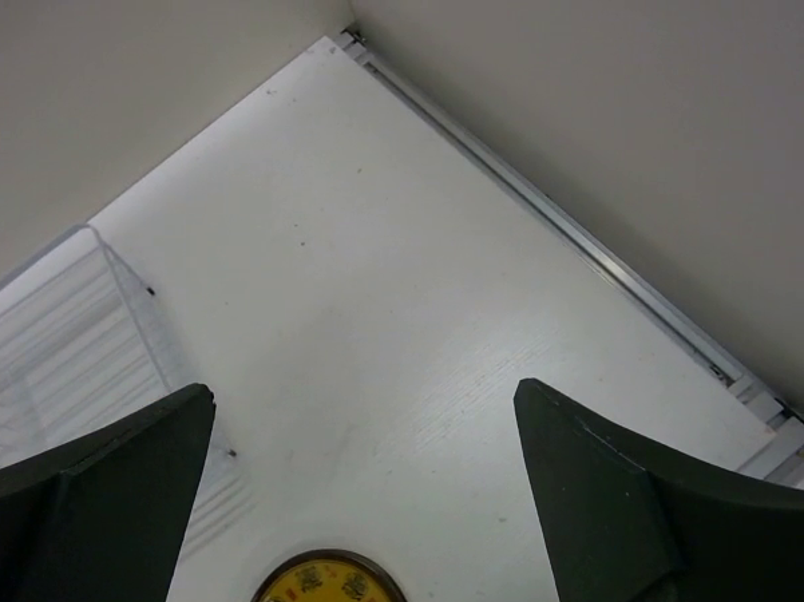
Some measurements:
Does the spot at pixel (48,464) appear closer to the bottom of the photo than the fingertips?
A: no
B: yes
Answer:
B: yes
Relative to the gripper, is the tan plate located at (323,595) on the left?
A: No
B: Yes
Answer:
B: Yes
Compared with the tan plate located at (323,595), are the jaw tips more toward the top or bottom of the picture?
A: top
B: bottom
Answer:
A: top
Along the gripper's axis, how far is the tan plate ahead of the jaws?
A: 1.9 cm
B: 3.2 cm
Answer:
B: 3.2 cm
